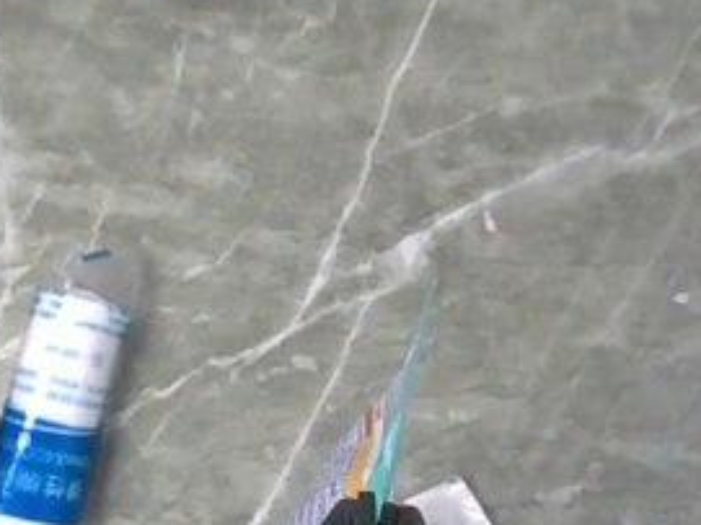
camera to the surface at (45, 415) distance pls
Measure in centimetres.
About 36.4cm.
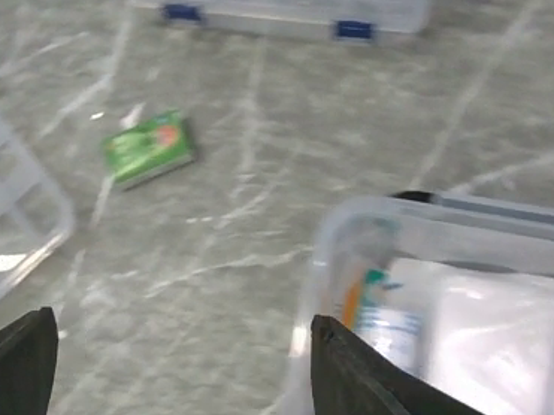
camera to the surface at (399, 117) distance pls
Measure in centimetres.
About 45.0cm.
